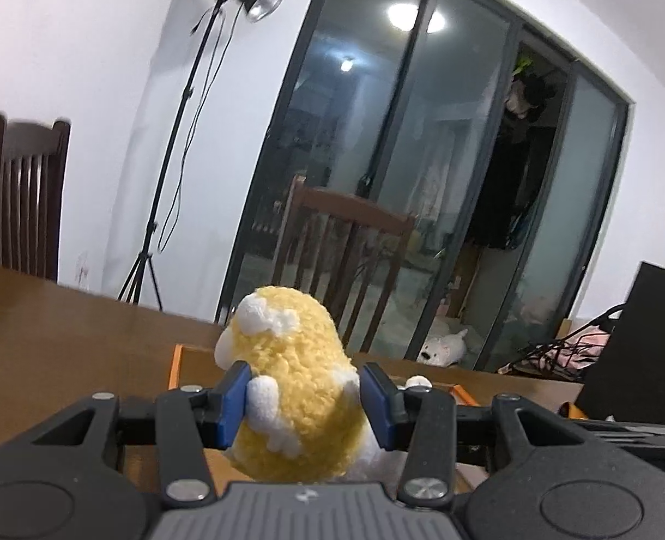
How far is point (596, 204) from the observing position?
240.8 cm

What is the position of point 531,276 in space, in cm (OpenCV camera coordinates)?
(131.5, 4.1, 247.0)

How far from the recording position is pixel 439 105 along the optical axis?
203.0cm

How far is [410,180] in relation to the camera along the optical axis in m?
2.122

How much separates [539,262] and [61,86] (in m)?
2.668

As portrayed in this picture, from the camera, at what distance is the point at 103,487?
5.3 centimetres

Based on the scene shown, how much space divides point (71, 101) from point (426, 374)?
107.6 centimetres

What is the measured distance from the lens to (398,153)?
81.16 inches

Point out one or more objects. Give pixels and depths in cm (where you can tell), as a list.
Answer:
- worktop (54, 338): 38.8 cm
- cardboard box (180, 363)
- yellow plush (294, 392): 13.5 cm

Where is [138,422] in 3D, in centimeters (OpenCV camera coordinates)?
(-4.8, 3.8, 8.8)

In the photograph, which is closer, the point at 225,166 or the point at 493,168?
the point at 225,166

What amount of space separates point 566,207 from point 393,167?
1267 mm

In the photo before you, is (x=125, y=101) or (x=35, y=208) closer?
(x=35, y=208)

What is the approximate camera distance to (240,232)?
1889mm

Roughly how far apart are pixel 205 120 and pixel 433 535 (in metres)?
1.838

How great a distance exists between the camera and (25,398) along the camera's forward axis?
0.918 feet

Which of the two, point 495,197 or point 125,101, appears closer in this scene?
point 125,101

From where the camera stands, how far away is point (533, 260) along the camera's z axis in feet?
7.972
